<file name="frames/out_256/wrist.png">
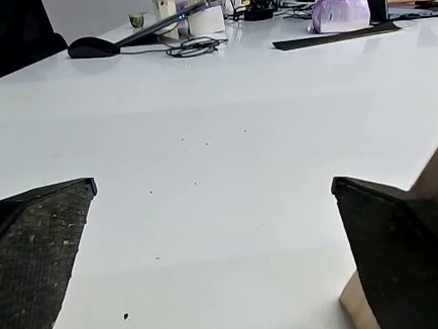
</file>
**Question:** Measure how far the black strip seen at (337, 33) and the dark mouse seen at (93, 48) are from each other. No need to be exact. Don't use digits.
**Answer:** eighteen inches

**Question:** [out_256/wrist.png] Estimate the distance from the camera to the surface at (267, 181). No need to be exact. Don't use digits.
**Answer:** eight inches

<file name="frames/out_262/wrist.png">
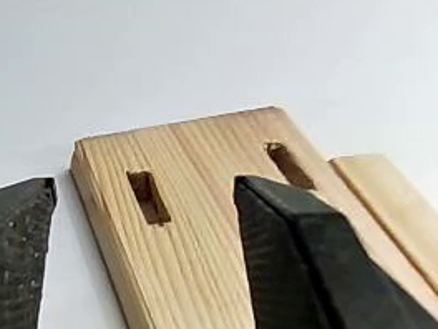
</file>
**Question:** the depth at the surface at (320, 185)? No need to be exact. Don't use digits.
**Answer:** eleven inches

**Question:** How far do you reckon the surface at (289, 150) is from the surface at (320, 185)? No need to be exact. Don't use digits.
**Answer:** one inch

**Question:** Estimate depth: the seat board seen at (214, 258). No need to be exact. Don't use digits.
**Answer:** nine inches

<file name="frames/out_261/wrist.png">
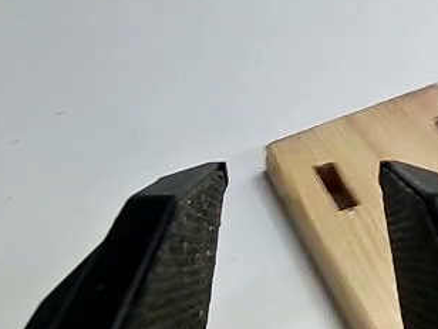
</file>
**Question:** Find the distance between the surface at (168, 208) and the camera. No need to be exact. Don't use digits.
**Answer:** three inches

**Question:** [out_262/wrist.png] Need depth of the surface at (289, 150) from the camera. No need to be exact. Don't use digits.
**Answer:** twelve inches

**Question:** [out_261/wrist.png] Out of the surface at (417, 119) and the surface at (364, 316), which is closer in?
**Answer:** the surface at (364, 316)

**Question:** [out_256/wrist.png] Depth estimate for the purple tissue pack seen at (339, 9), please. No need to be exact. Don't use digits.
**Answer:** twenty-four inches

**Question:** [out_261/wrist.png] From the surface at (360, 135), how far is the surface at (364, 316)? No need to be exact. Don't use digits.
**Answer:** five inches

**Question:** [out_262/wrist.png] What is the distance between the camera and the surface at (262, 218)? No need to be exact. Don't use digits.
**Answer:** three inches

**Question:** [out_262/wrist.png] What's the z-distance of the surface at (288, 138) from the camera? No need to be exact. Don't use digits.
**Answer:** twelve inches

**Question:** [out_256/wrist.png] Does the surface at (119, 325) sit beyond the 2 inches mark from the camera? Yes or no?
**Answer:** yes

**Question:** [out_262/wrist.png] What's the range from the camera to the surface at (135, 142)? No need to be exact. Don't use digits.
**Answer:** eleven inches

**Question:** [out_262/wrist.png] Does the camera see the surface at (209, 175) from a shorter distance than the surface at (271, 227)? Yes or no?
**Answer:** no

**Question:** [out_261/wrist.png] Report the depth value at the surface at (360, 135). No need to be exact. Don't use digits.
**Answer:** ten inches

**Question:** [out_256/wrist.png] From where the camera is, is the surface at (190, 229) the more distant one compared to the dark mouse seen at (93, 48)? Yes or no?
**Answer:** no

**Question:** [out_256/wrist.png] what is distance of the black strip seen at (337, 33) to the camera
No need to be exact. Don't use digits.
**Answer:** twenty-three inches

